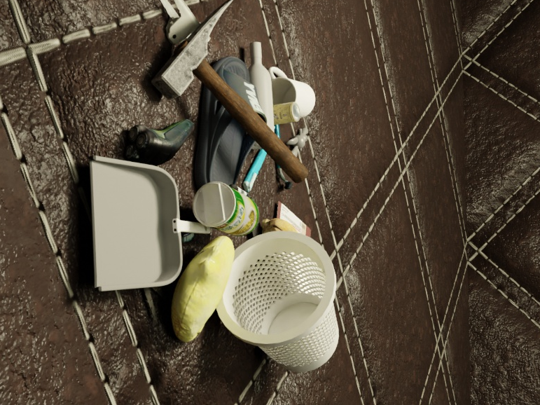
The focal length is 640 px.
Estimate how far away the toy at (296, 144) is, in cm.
135.1
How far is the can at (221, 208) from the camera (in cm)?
98.3
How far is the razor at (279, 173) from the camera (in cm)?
128.0
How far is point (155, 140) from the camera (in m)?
0.898
